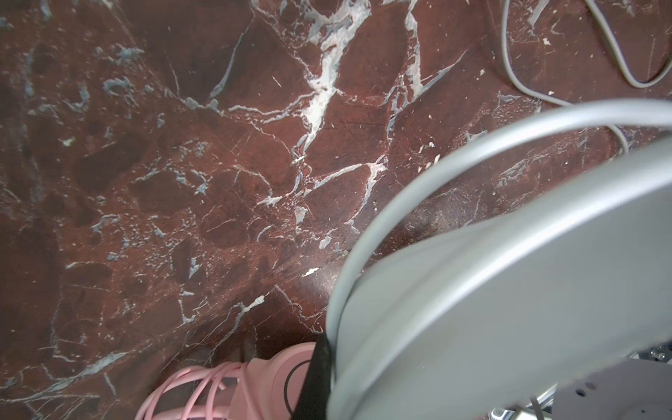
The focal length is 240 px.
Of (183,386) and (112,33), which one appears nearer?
(112,33)

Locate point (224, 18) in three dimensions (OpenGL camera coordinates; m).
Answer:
(-0.075, 0.121, -0.159)

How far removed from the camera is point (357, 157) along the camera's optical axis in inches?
7.66

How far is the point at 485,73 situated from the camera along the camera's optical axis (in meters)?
0.20

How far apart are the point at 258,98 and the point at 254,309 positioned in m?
0.16

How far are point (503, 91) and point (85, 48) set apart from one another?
1.022 ft

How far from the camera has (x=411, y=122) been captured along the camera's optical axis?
19.7 cm

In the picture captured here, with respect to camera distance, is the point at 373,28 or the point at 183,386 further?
the point at 183,386

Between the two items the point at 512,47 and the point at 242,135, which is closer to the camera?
the point at 242,135

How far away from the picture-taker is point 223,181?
0.18 metres

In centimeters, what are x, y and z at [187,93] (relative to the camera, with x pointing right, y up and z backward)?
(-10.3, 7.5, -16.4)

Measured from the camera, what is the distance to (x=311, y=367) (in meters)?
0.07

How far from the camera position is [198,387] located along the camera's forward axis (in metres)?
0.16

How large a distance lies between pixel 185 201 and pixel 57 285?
0.11 m

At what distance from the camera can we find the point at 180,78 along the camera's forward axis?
0.530 feet

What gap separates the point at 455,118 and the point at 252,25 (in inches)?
6.76

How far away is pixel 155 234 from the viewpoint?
17.8 cm

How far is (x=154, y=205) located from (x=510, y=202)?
31.1 centimetres

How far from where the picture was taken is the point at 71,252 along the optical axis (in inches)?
6.71

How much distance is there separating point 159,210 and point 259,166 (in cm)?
8.0

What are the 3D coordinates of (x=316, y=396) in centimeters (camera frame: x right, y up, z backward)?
(-0.5, -4.8, -6.4)
